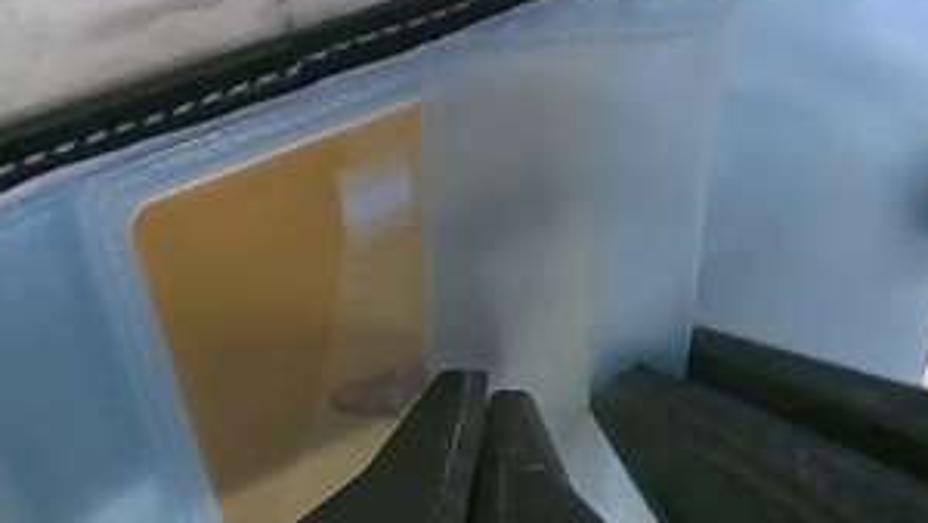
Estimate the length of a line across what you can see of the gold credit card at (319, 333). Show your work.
Real size ≈ 2.9 cm
Opposite edges: (182, 382), (424, 297)
Apparent size = √((424 - 182)² + (382 - 297)²) = 256 px
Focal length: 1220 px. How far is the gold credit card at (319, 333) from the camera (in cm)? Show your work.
Depth = focal length × real size / apparent size = 1220 × 2.9 / 256 = 13.8 cm
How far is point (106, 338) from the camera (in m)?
0.128
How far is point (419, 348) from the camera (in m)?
0.147
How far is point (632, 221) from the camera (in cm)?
15.1
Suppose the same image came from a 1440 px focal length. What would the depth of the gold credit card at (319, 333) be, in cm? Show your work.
Depth = focal length × real size / apparent size = 1440 × 2.9 / 256 = 16.3 cm
